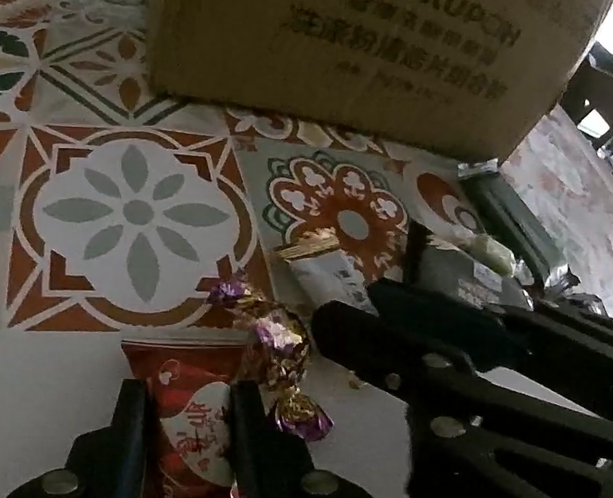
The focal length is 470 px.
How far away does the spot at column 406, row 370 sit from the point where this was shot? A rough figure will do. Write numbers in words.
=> one hundred sixteen millimetres
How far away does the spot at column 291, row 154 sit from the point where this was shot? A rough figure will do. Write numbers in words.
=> two hundred seventeen millimetres
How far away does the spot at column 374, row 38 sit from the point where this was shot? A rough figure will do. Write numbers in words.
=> two hundred one millimetres
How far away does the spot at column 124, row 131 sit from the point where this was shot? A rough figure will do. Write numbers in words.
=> one hundred eighty-three millimetres
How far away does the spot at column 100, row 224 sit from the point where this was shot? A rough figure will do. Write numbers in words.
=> one hundred fifty millimetres
